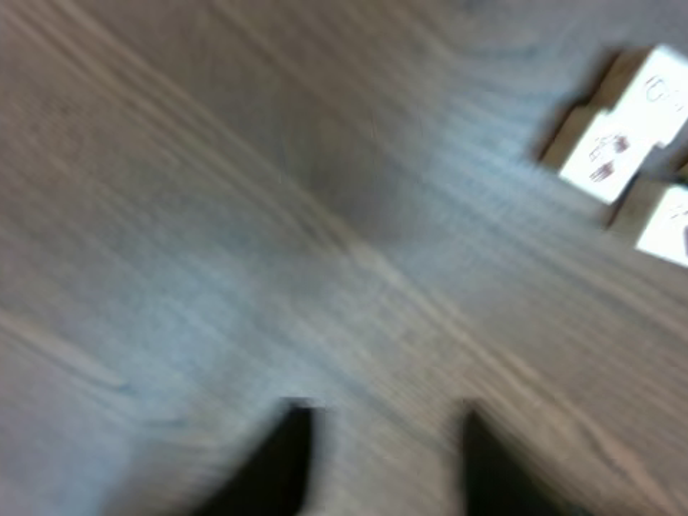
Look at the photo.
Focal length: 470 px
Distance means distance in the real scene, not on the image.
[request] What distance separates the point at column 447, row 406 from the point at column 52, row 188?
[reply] ~247 mm
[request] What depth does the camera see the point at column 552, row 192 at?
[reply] ~227 mm
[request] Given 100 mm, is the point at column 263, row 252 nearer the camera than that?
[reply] No
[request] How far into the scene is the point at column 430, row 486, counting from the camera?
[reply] ~296 mm
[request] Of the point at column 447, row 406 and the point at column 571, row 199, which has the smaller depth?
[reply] The point at column 571, row 199
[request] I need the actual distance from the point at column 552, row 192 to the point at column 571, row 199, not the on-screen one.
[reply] ~11 mm
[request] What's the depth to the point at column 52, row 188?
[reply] ~246 mm
